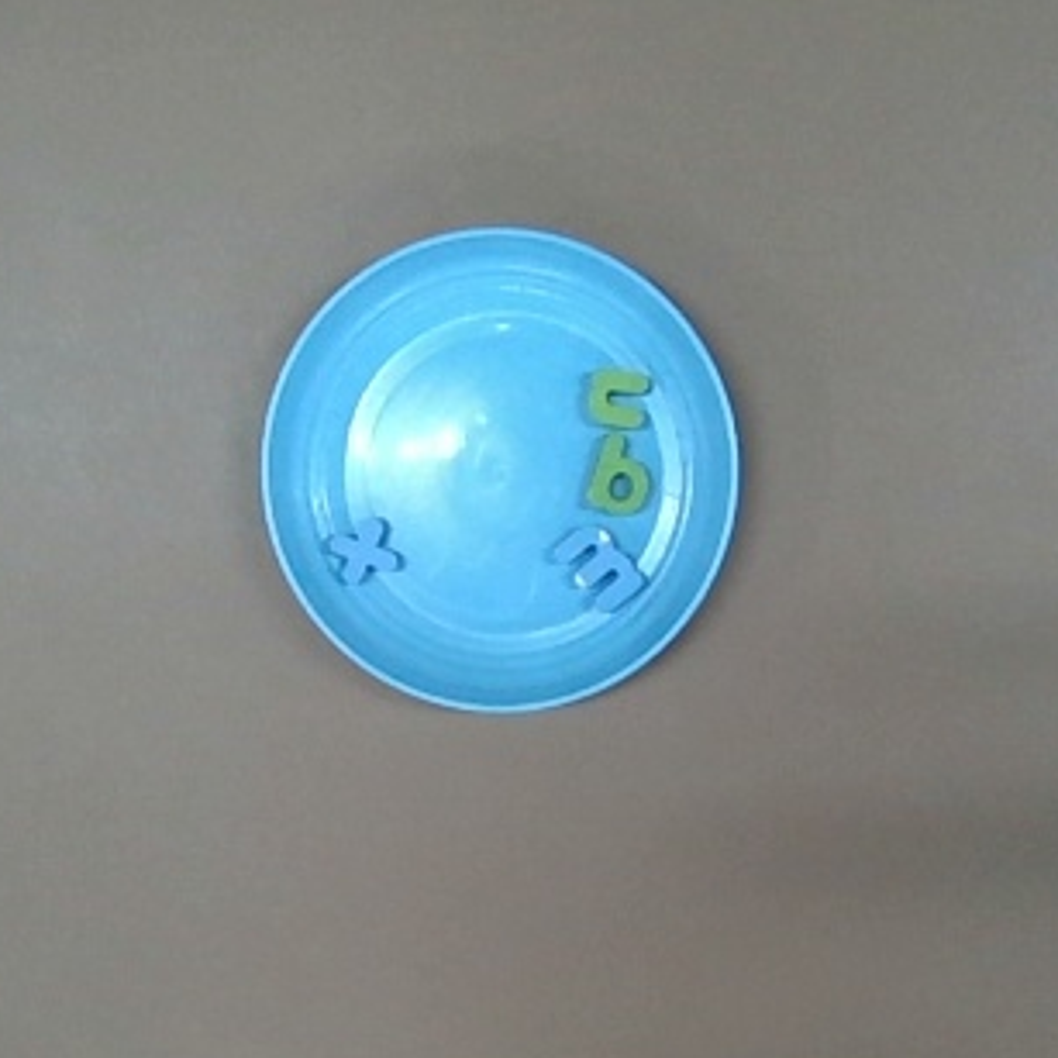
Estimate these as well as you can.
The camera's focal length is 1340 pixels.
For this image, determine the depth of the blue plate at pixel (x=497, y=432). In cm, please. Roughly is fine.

57

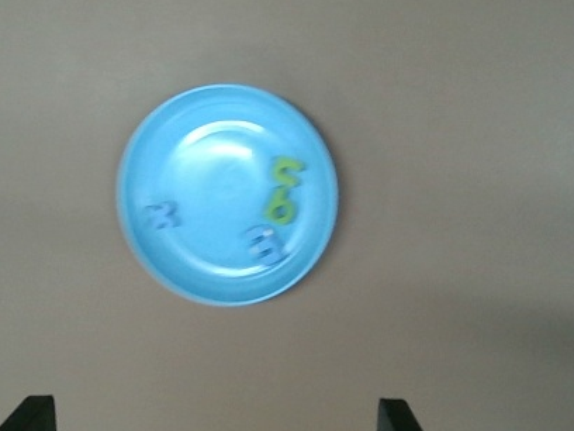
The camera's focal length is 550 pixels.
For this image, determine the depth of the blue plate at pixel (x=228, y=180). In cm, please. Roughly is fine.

51

